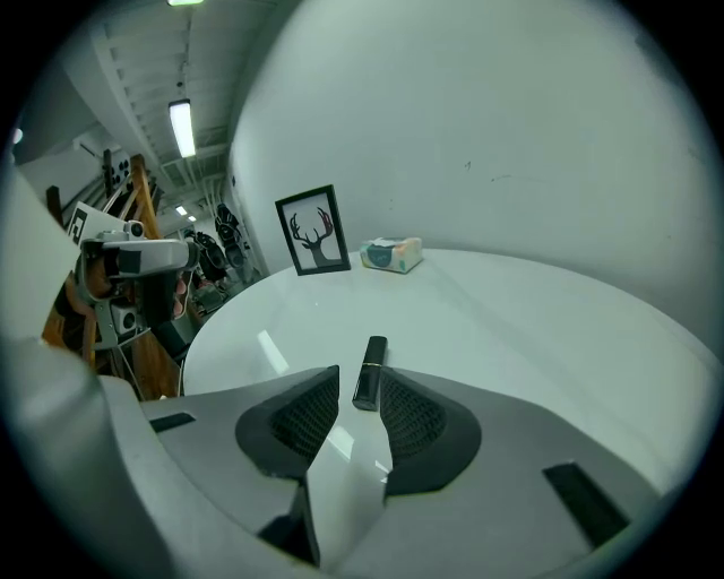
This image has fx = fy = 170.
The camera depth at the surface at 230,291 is 106.5 in.
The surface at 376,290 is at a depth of 12.5 in.
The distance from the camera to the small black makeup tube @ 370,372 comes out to 5.7 in.
